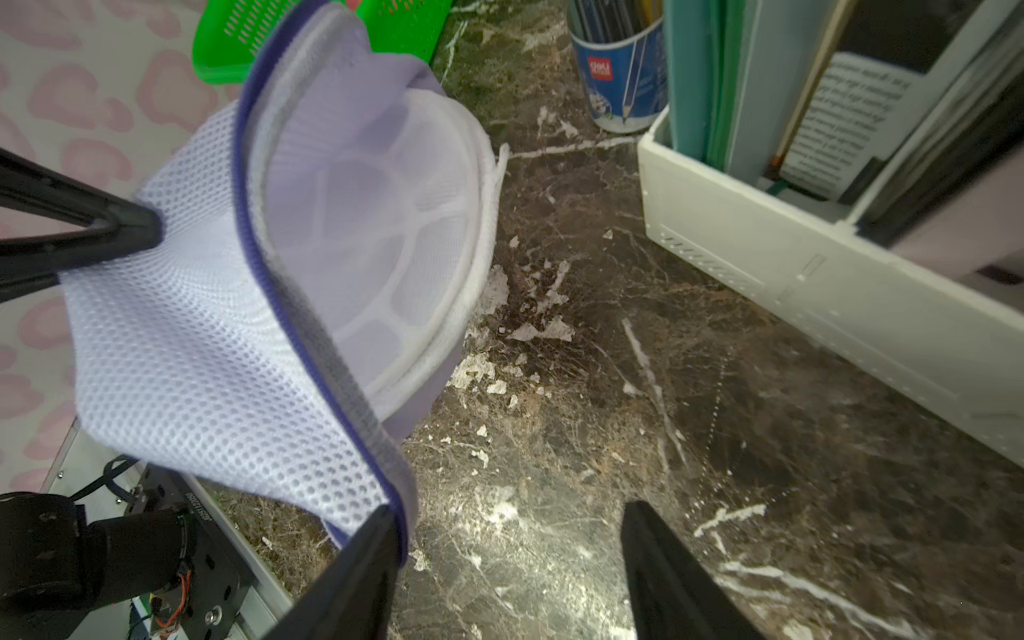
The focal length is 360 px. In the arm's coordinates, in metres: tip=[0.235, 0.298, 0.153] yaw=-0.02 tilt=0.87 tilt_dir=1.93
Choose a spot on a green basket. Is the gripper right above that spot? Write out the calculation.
Green basket: pixel (403, 23)
Going straight down, the gripper lands at: (601, 484)
Gap right in the picture ≈ -0.129 m
Gap up in the picture ≈ 0.341 m
Picture right, in the arm's axes = (cos(yaw), sin(yaw)) = (cos(-0.02), sin(-0.02)) = (1.000, -0.020)
Picture up, in the arm's axes = (-sin(yaw), cos(yaw)) = (0.020, 1.000)
Move = gap right · picture right + gap up · picture up = -0.129 · (1.000, -0.020) + 0.341 · (0.020, 1.000) = (-0.122, 0.344) m
Goal = tip + move = (0.235, 0.298) + (-0.122, 0.344) = (0.113, 0.642) m
Distance to move = √((-0.122)² + 0.344²) = 0.365 m
Lined up (within 0.02 m)? 0.365 ≥ 0.02, so no
